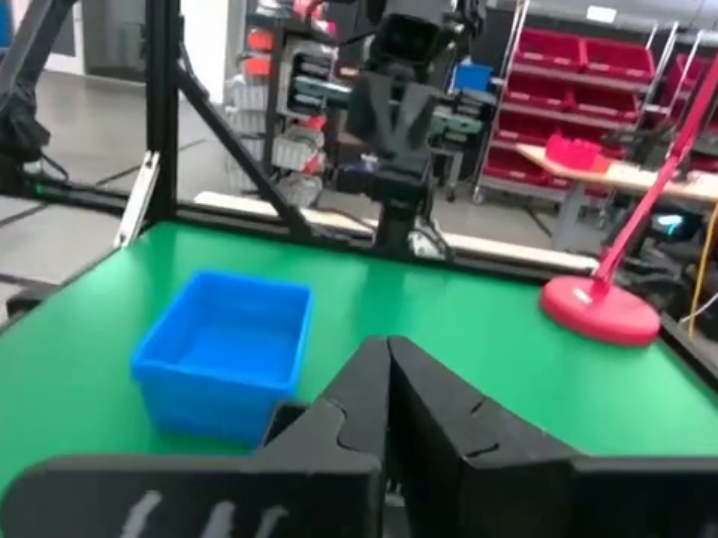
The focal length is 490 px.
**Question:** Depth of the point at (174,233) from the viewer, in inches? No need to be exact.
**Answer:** 27 in

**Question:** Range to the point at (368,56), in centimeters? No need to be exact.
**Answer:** 42 cm

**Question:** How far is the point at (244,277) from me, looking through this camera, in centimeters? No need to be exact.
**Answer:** 46 cm

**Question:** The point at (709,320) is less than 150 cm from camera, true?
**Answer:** No

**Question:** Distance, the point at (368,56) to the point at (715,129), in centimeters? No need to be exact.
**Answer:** 364 cm

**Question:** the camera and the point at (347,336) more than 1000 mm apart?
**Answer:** No

